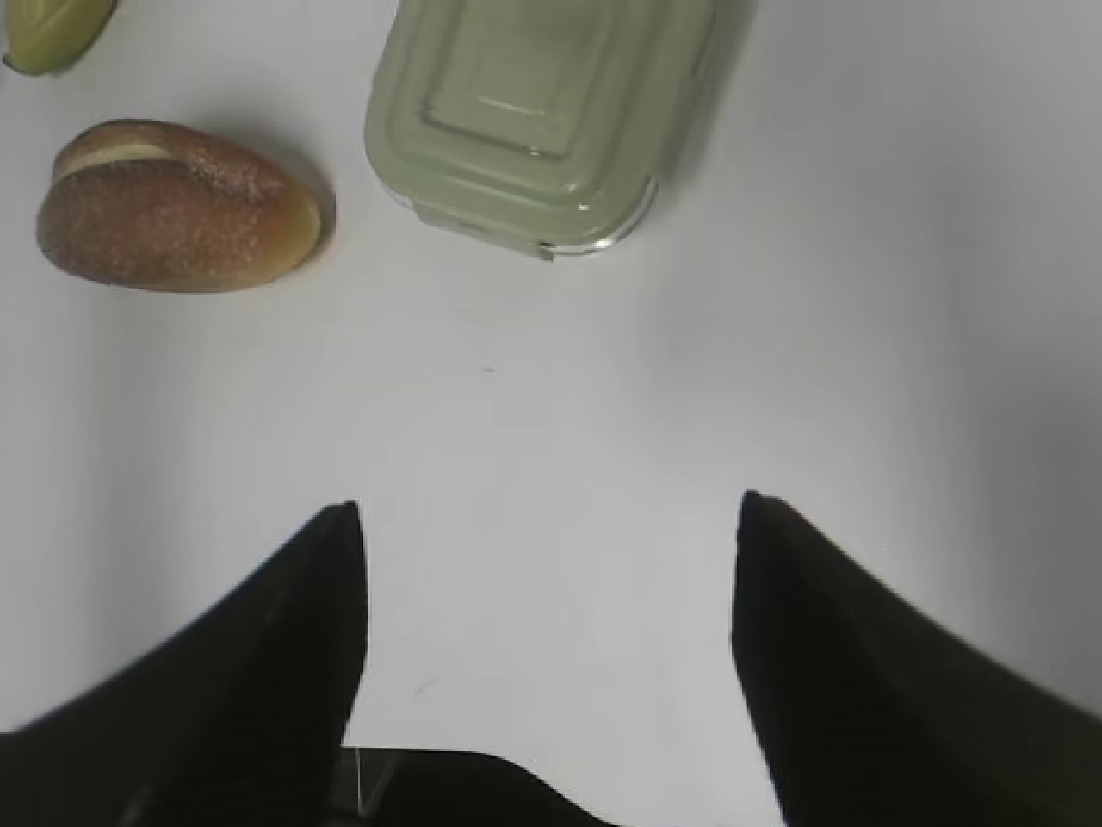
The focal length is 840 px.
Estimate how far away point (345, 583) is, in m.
0.108
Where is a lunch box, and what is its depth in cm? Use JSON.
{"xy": [536, 112], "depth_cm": 25.8}
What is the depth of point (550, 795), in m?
0.310
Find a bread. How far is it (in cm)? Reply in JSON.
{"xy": [174, 207], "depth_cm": 29.9}
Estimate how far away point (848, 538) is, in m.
0.281
